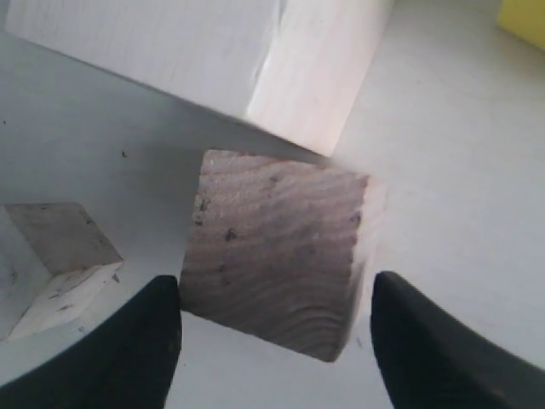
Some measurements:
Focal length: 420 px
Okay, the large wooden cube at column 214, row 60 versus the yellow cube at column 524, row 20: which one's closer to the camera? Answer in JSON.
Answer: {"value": "large wooden cube"}
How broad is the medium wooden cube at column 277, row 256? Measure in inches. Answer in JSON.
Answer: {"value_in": 2.0}
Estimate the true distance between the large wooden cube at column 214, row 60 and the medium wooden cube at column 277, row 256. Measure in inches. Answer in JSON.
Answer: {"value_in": 2.1}
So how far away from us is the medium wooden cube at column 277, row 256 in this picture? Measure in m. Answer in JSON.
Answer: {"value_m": 0.113}
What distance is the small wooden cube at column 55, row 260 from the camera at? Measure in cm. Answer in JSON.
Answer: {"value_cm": 16.4}
